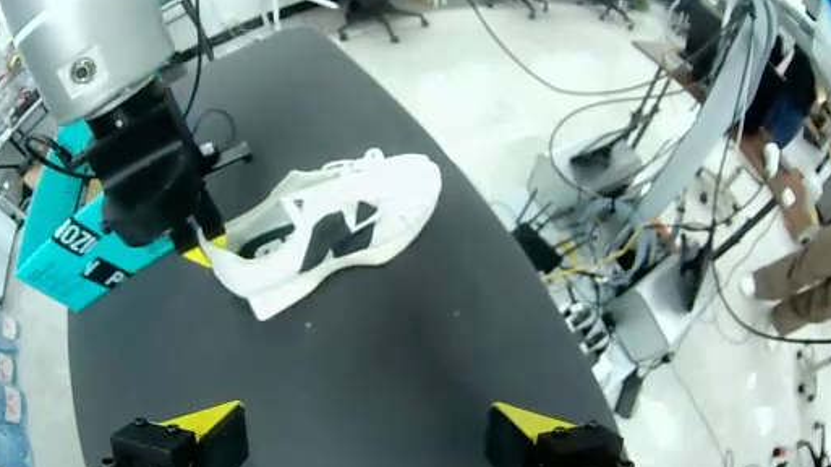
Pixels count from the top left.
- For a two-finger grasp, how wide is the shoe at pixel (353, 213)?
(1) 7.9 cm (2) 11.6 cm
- 2
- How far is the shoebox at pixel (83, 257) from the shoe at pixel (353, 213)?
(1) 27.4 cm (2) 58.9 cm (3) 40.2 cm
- 3
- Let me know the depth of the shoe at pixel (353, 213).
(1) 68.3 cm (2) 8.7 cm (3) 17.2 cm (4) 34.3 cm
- 4
